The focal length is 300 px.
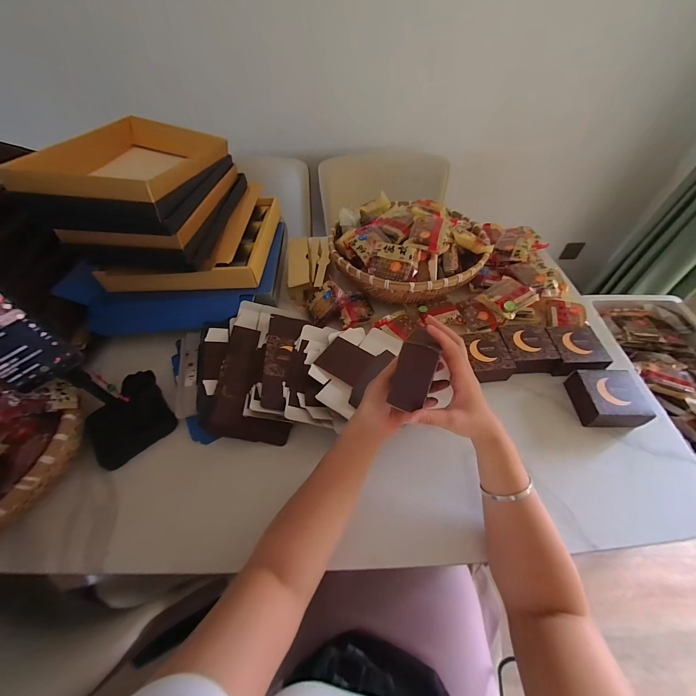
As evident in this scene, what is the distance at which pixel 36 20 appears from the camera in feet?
3.420

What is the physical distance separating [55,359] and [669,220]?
166.8cm

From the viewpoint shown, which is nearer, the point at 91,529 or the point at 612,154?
the point at 91,529

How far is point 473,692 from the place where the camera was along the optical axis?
0.456 metres

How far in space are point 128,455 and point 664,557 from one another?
4.871ft

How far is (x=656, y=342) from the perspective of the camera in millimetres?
704

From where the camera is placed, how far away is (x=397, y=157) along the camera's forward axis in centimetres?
134.0

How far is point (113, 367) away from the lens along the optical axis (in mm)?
634

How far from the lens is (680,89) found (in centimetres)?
107.4

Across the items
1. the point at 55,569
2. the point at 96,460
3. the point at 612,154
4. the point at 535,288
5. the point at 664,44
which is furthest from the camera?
the point at 612,154

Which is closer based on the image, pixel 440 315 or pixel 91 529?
pixel 91 529

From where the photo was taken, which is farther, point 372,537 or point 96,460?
point 96,460

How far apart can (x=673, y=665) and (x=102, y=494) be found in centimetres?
143.2

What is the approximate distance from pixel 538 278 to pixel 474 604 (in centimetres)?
65.2

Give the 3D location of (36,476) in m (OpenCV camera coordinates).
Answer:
(-0.445, 0.183, 0.429)

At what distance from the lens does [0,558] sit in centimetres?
42.1

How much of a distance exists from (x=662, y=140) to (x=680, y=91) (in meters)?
0.145

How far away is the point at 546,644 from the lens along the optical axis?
0.989 feet

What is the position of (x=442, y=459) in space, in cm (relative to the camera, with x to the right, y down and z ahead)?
(15.1, 18.0, 48.2)

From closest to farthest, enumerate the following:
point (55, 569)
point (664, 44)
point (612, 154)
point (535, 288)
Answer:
point (55, 569)
point (535, 288)
point (664, 44)
point (612, 154)

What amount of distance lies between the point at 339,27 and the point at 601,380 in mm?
1486

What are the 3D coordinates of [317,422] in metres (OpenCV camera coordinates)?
(-0.049, 0.118, 0.476)

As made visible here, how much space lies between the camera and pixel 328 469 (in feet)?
1.317
